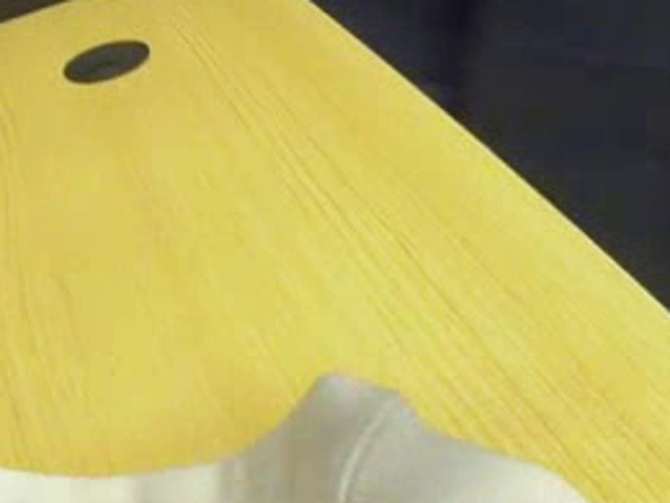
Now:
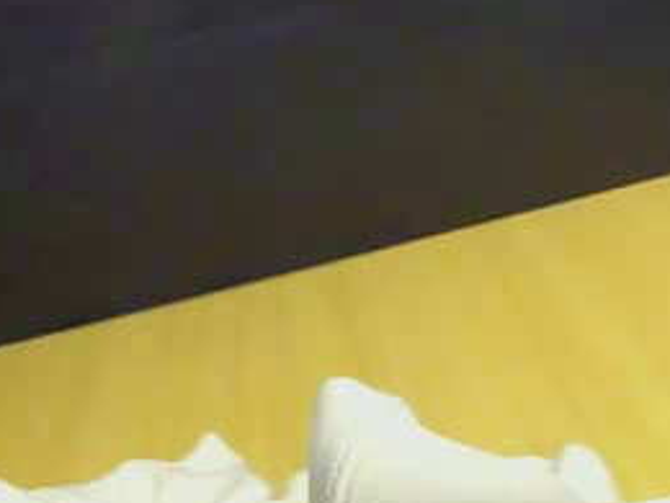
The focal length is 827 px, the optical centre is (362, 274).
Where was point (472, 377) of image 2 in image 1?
out of view
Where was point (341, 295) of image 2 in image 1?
out of view
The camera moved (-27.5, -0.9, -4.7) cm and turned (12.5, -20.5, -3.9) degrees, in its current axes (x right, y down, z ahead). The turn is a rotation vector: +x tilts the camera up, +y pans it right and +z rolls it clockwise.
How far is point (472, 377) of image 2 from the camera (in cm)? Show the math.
In image 1: out of view, so can't triangulate
Depth by eye ≈ 50.9 cm
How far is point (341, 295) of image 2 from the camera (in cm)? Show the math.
In image 1: out of view, so can't triangulate
Depth by eye ≈ 64.2 cm
